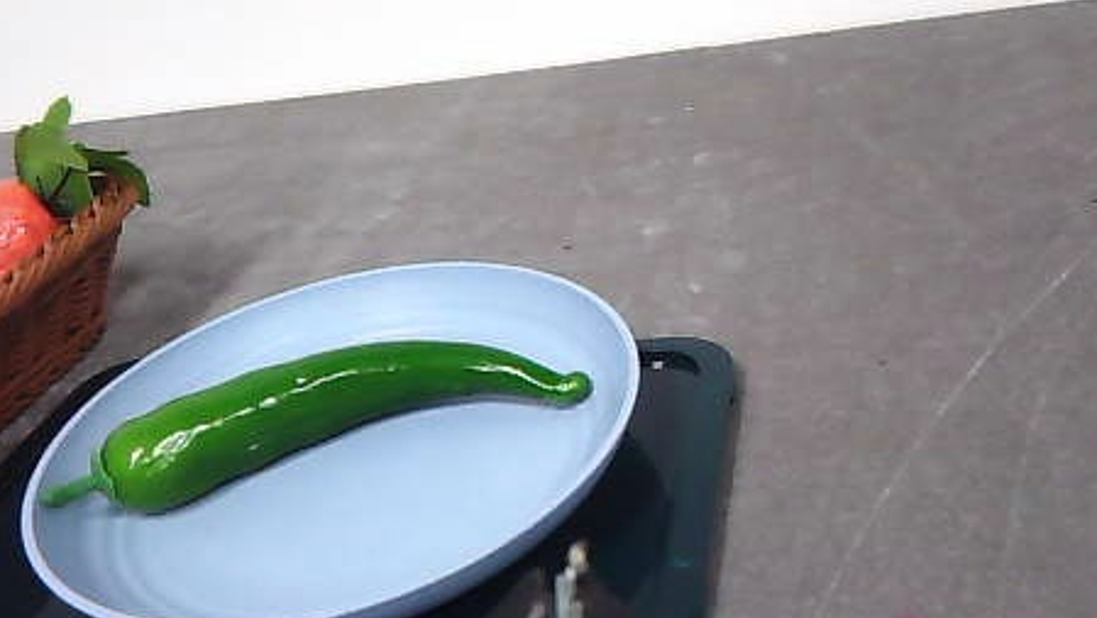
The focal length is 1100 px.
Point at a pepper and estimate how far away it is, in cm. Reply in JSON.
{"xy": [164, 458], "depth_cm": 35.3}
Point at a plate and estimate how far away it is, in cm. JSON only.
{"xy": [377, 523], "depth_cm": 34.3}
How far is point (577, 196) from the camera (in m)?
0.560
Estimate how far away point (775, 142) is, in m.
0.570
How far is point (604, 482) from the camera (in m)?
0.350
